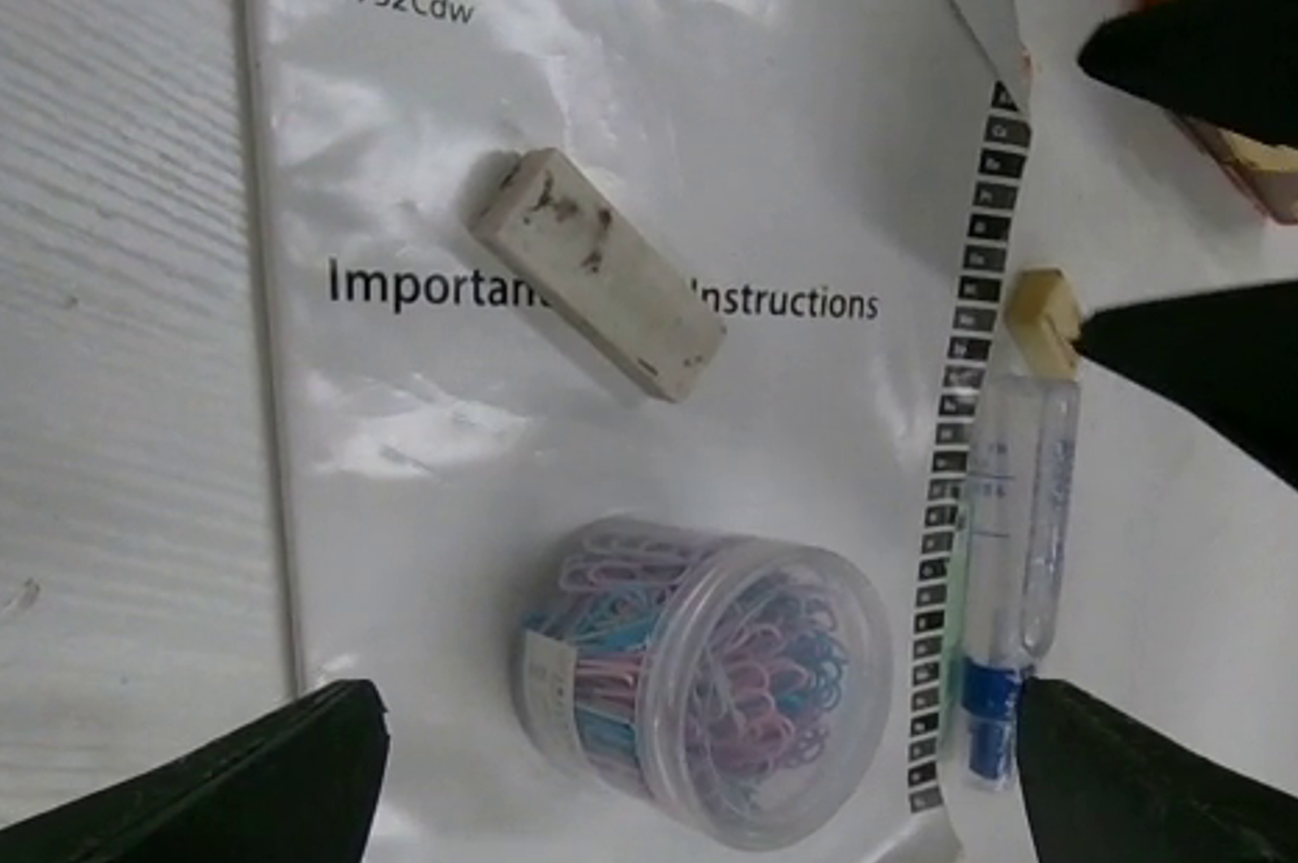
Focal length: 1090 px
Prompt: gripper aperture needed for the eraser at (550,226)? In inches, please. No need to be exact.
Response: 1 in

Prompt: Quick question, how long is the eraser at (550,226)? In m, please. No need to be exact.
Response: About 0.06 m.

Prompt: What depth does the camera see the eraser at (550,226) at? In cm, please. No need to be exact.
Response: Looks like 21 cm.

